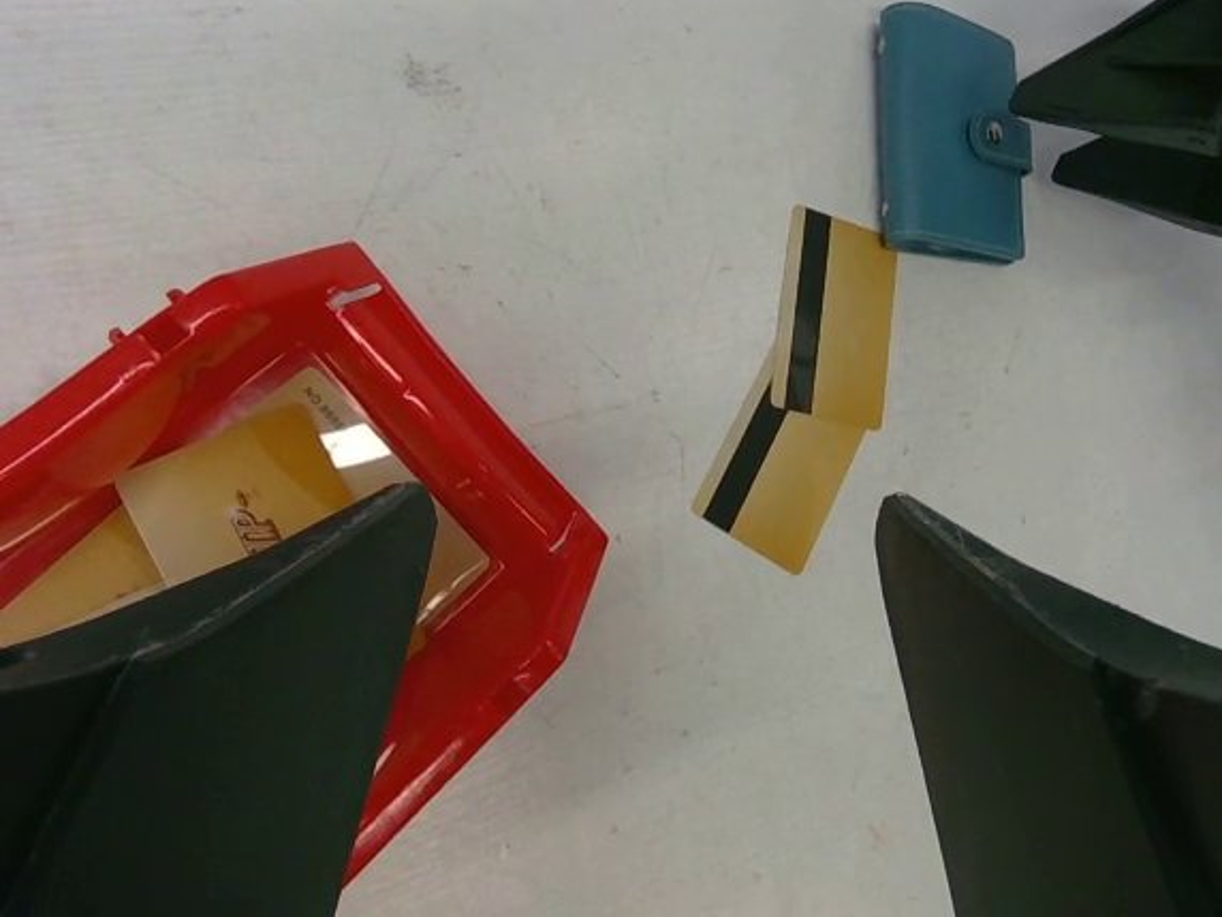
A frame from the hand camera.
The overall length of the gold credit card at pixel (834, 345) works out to 3 inches.
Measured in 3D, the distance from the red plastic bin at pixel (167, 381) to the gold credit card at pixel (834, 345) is 9 inches.
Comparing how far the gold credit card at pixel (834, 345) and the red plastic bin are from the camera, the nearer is the red plastic bin.
